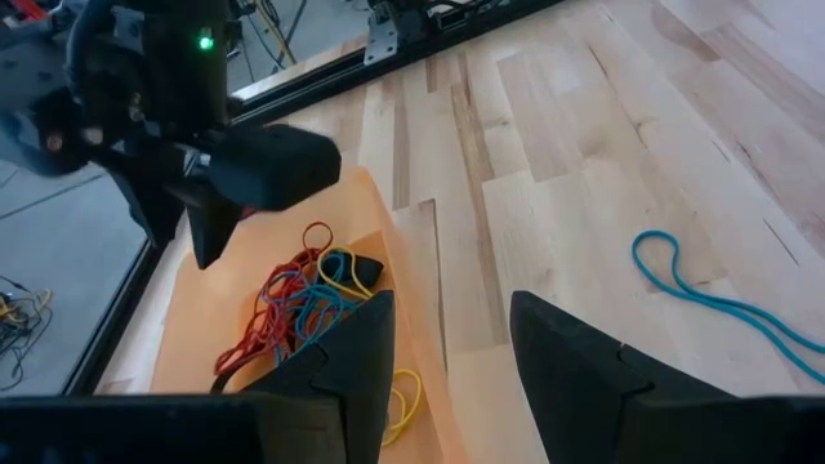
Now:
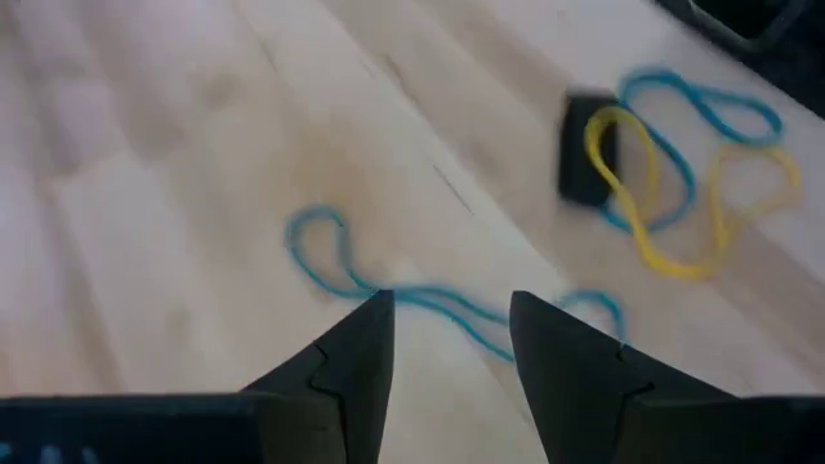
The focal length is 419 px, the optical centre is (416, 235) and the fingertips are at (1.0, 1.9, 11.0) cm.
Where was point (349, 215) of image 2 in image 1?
[684, 242]
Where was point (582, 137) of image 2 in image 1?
out of view
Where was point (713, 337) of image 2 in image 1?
out of view
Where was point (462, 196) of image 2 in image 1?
[792, 250]
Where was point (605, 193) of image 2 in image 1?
out of view
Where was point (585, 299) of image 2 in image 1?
out of view
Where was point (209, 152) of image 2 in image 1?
[583, 183]
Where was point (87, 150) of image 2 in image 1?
[501, 167]
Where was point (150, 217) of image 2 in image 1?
[535, 212]
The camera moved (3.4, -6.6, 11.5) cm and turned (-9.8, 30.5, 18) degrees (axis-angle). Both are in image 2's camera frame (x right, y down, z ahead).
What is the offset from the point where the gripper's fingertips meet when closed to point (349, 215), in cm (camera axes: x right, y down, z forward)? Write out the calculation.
Match in image 1: (684, 242)
Lens distortion: small
Corrected for the turn = (684, 242) rotated by (9.8, -30.5, -18) degrees = (417, 134)
Disparity in y = 134 - 215 = -81 px
Pixels from centre = 134 - 235 = -101 px
Depth = (focal length · move down - pixels from centre · move ahead) / disparity = (419 · (-6.6) - (-101) · 11.5) / (-81) = (-2765.4 - (-1161.5)) / (-81) = -1603.9 / (-81) = 19.8 cm
Right of the camera = (x - centre x) · depth / focal length = (349 - 416) · 19.8 / 419 = -3.2 cm
Down from the camera = (y - centre y) · depth / focal length = (215 - 235) · 19.8 / 419 = -0.9 cm
Offset = (right, down, depth) - fingertips = (-3.2, -0.9, 19.8) - (1.0, 1.9, 11.0) = (-4.2, -2.8, 8.8) cm
Would closing now pinch that exact spot? no
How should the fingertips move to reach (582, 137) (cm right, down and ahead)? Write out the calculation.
Match in image 1: out of view, so can't triangulate
Depth ≈ 17.8 cm
Right of the camera = (x - centre x) · depth / focal length = (582 - 416) · 17.8 / 419 = 7.1 cm
Down from the camera = (y - centre y) · depth / focal length = (137 - 235) · 17.8 / 419 = -4.2 cm
Offset = (right, down, depth) - fingertips = (7.1, -4.2, 17.8) - (1.0, 1.9, 11.0) = (6.1, -6.1, 6.8) cm
Would closing now pinch that exact spot? no
